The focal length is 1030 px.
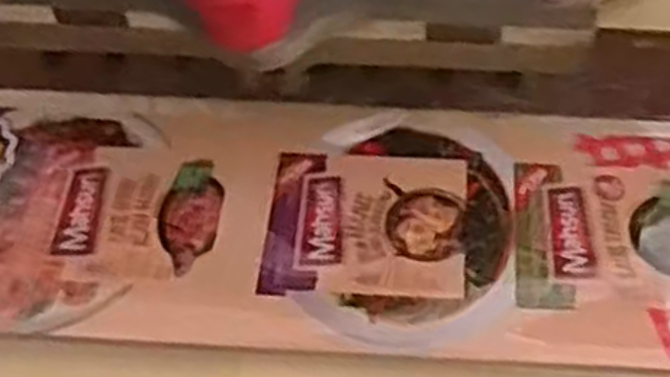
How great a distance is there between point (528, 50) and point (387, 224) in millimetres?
100

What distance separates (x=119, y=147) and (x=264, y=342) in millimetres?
125

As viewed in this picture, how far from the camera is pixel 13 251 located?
462 millimetres

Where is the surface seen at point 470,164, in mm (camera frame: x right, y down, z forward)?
(63, -11, 480)

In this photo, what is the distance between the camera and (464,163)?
0.481 m

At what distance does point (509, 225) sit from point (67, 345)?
7.56 inches

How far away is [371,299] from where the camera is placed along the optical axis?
43.8cm

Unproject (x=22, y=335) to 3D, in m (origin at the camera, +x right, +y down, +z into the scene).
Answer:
(-0.126, 0.059, 0.434)

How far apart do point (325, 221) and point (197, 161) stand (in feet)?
0.226

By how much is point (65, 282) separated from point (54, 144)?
8.2 centimetres

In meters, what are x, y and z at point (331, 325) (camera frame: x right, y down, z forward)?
(-0.001, 0.056, 0.433)

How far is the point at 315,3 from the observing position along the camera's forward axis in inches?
15.25

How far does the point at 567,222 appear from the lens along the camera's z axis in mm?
455

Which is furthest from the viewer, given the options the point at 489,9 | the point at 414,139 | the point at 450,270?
the point at 414,139

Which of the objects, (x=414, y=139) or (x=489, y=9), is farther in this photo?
(x=414, y=139)

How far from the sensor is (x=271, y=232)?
18.14 inches

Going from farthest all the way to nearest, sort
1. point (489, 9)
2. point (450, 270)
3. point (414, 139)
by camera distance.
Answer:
point (414, 139) > point (450, 270) > point (489, 9)

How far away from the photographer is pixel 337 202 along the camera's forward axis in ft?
1.539

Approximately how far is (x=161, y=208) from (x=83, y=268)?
0.043 metres

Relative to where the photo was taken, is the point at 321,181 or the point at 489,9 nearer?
the point at 489,9

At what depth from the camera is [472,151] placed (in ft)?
1.592

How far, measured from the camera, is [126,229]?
0.466m
